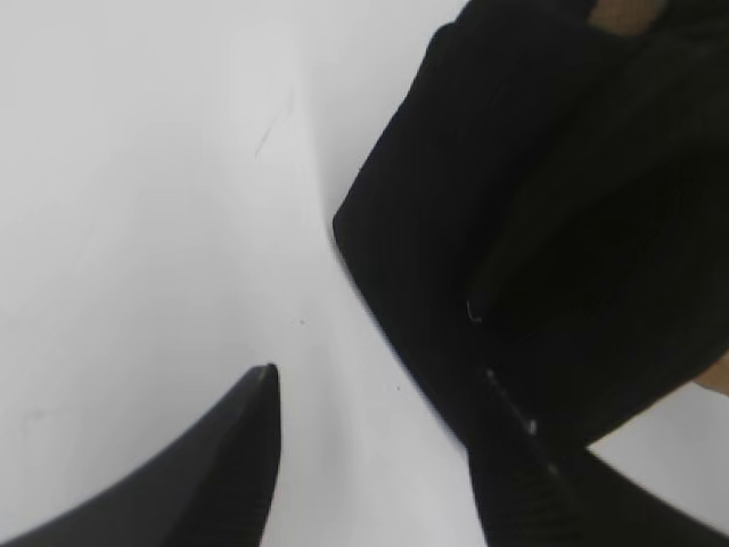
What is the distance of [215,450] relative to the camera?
0.083 meters

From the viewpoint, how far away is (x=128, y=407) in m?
0.234

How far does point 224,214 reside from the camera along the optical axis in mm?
271

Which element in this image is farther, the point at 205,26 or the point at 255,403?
the point at 205,26

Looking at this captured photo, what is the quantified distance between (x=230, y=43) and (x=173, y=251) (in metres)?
0.127

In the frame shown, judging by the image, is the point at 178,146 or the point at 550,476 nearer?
the point at 550,476

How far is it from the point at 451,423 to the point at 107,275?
0.168m

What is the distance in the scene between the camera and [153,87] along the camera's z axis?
0.975 feet

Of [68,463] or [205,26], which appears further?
[205,26]

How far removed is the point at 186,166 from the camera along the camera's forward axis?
28.0cm

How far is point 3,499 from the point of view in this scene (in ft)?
0.713

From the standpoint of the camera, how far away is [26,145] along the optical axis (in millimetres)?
278

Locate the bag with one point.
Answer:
[546, 205]

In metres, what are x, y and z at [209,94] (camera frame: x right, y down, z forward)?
(-0.084, -0.086, 0.298)

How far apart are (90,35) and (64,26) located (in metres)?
0.016

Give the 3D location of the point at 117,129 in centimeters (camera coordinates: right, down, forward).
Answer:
(-12.7, -6.5, 28.6)

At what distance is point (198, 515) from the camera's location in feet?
0.220

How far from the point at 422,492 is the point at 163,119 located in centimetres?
21.9
